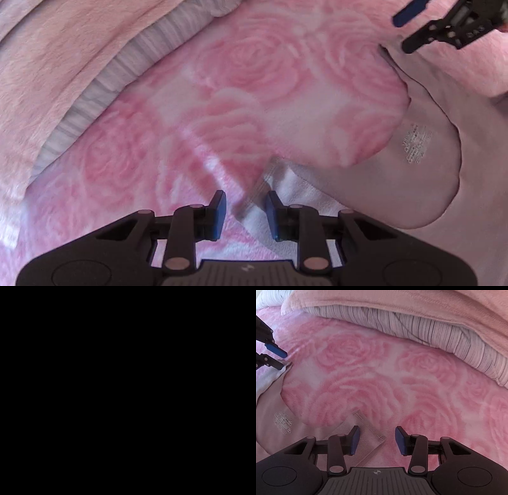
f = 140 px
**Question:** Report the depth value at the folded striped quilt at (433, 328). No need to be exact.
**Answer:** 21 cm

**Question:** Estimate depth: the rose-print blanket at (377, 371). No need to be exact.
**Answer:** 22 cm

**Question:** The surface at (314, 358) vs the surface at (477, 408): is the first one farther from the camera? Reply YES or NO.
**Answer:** YES

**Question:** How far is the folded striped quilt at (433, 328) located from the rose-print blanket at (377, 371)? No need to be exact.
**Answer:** 12 cm

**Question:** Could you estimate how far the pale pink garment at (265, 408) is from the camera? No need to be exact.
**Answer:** 16 cm

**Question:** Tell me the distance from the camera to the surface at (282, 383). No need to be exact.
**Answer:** 19 cm

